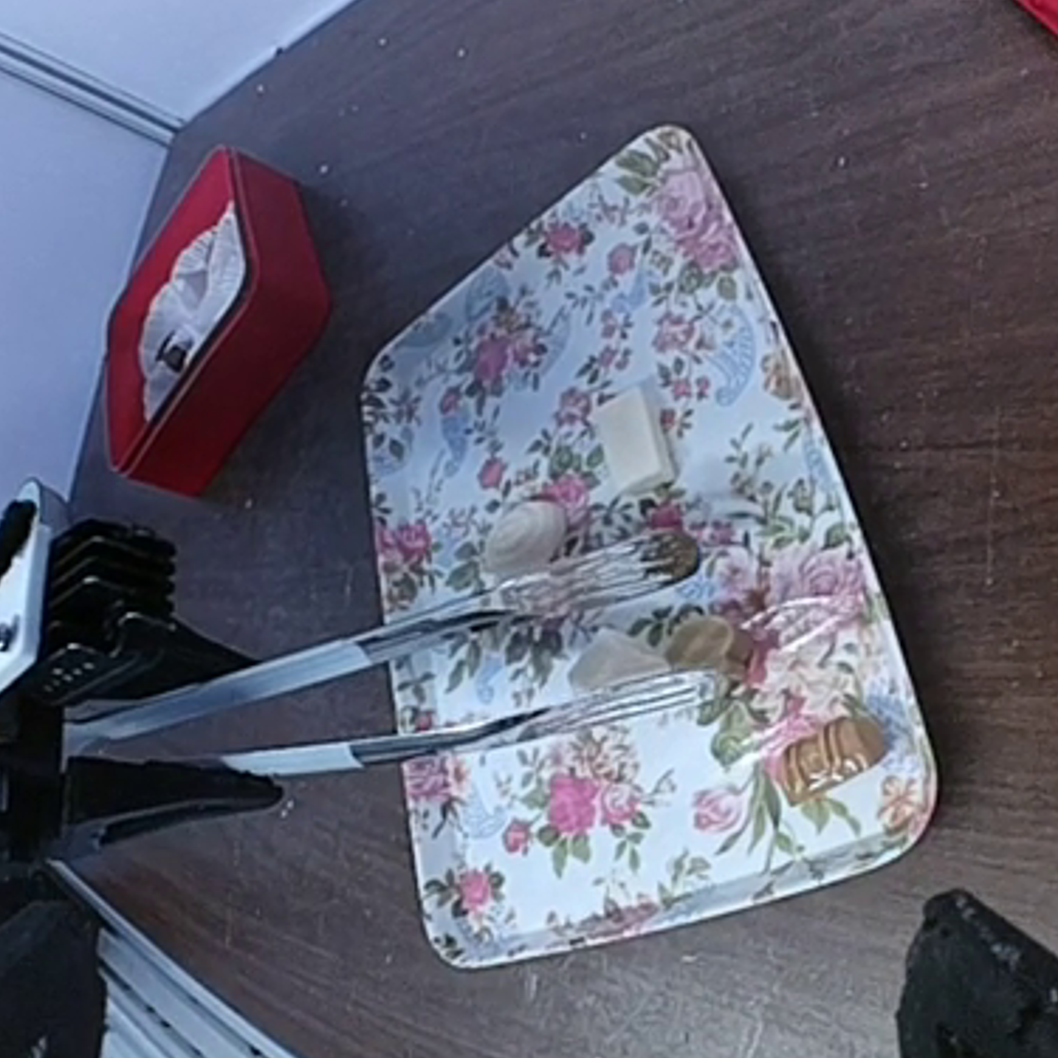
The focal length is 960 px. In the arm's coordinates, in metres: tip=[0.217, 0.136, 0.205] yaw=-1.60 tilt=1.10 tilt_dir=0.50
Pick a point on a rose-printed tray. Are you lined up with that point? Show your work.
Rose-printed tray: pixel (557, 844)
Spot straight below the gripper: (1011, 877)
Offset right in the image ≈ -0.164 m
Offset up in the image ≈ 0.028 m
Image right, in the arm's axes = (cos(yaw), sin(yaw)) = (cos(-1.60), sin(-1.60)) = (-0.029, -1.000)
Image up, in the arm's axes = (-sin(yaw), cos(yaw)) = (1.000, -0.029)
Move = offset right × image right + offset up × image up = -0.164 × (-0.029, -1.000) + 0.028 × (1.000, -0.029) = (0.033, 0.163) m
Goal = tip + move = (0.217, 0.136) + (0.033, 0.163) = (0.250, 0.299) m
Length of the move = √(0.033² + 0.163²) = 0.166 m
Lined up (within 0.02 m)? 0.166 ≥ 0.02, so no
